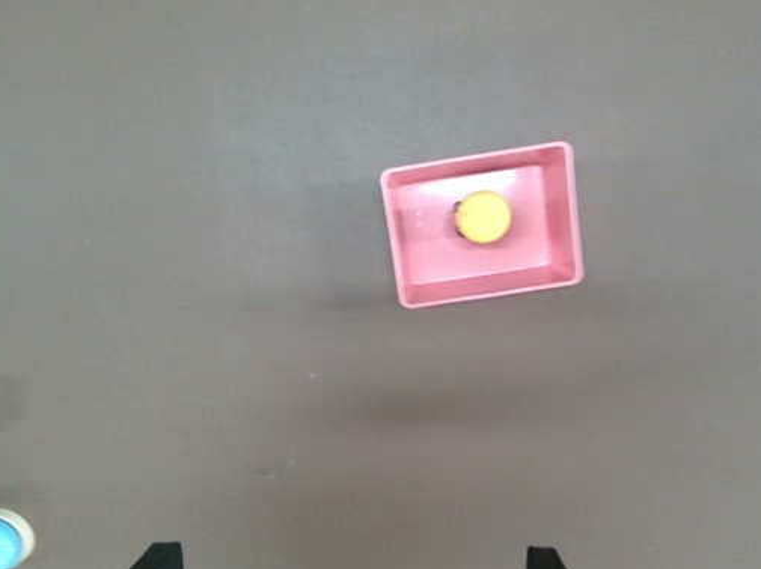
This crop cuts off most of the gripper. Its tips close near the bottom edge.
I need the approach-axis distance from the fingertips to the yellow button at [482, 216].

29 centimetres.

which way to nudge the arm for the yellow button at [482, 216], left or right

Right, as far as I can tell.

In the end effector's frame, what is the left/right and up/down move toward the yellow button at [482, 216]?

It's 8 centimetres right and 13 centimetres up.

